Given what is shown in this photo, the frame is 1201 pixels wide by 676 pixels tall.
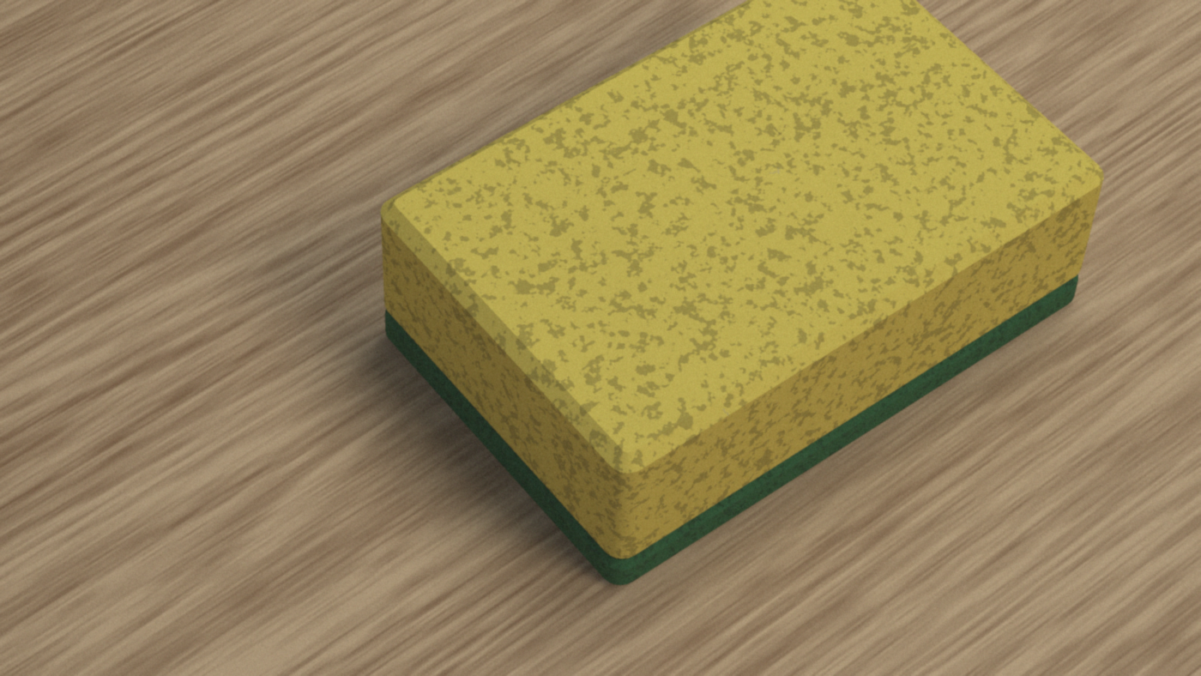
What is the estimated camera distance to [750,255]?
1.455ft

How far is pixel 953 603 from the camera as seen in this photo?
446 mm

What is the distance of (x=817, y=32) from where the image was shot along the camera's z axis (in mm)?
470

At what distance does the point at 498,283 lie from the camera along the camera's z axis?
17.28 inches

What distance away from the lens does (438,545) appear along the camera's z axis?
1.474 ft

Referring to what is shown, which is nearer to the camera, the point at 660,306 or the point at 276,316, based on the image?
the point at 660,306

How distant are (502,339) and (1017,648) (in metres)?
0.09

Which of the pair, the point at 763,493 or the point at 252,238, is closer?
the point at 763,493

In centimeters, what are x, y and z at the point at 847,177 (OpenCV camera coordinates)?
(3.6, -2.3, 45.3)

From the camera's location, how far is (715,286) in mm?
440

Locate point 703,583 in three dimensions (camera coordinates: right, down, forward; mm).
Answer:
(15, 35, 447)

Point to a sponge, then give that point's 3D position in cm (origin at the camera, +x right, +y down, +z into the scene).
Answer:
[732,263], at (1.9, -1.1, 44.2)

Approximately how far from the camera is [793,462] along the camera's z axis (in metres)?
0.45

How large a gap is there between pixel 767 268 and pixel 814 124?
1.11 inches

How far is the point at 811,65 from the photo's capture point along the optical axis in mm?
466

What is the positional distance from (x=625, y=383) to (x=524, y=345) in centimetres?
1.5

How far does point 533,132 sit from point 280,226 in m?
0.05
